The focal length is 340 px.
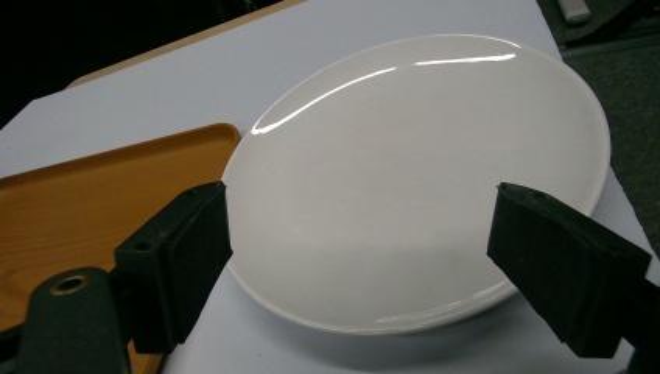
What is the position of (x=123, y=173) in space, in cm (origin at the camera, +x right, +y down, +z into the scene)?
(-18.6, -1.2, 30.5)

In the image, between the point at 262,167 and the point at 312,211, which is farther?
the point at 262,167

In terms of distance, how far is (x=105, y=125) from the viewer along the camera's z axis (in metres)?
0.404

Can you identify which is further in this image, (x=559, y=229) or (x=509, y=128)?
(x=509, y=128)

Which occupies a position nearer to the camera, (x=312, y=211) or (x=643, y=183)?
(x=312, y=211)

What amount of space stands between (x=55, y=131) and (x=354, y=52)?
0.429 metres

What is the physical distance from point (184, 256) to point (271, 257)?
0.104 m

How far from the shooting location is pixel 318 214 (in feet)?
0.621

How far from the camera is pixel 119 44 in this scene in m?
1.211

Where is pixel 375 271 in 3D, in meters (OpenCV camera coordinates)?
(0.021, 0.039, 0.154)

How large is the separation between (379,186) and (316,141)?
6.3cm

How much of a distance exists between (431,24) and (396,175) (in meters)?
0.164

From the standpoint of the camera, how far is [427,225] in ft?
0.531

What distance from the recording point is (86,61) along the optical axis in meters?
1.175

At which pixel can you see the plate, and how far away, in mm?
[421,156], 190 mm

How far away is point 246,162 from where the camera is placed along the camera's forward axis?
0.731ft

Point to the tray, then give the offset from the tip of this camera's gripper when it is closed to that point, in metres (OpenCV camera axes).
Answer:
(100,203), offset (-0.205, 0.008, 0.176)

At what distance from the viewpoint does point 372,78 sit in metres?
0.247

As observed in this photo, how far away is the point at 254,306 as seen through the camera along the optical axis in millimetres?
170
